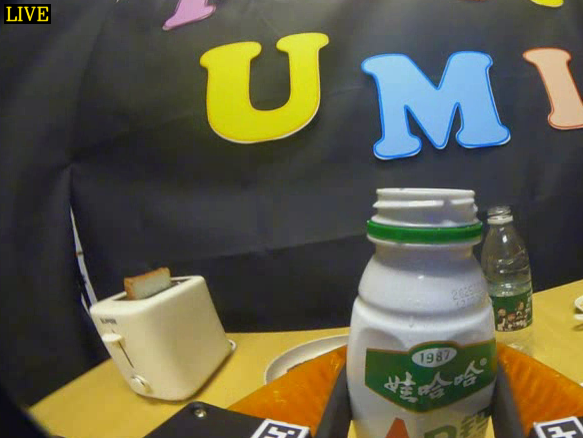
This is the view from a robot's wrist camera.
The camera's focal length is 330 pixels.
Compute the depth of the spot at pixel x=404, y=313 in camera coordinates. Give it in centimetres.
8.9 cm
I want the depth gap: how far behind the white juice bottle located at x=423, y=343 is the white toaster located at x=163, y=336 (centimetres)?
28.4 cm
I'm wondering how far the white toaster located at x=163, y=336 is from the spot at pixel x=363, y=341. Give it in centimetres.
35.4 cm
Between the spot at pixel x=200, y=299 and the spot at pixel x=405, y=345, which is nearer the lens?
The spot at pixel x=405, y=345
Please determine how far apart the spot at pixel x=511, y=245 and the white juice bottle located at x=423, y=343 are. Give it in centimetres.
25.4 cm
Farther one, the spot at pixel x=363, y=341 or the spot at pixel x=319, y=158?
The spot at pixel x=319, y=158
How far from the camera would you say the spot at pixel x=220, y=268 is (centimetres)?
76.1 cm
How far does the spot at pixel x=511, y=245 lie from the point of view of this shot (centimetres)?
26.6 cm
